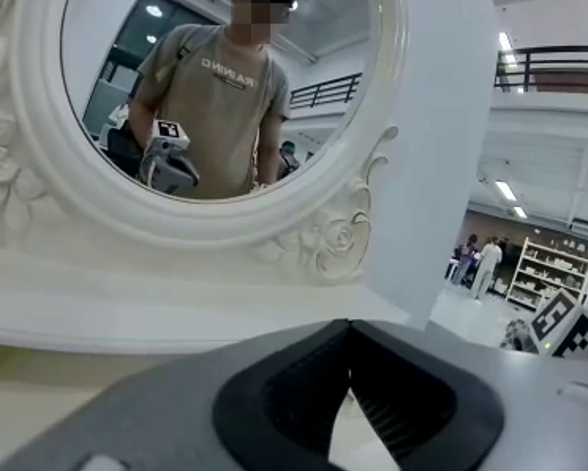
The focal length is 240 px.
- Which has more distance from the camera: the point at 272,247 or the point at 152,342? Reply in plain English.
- The point at 272,247 lies farther out.
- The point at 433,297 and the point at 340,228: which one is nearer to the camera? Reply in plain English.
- The point at 340,228 is nearer the lens.
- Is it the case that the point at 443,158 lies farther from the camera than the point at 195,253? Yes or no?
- Yes.
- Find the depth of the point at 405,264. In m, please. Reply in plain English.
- Maybe 0.598 metres.
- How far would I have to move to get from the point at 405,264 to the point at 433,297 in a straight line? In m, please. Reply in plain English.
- Approximately 0.361 metres.
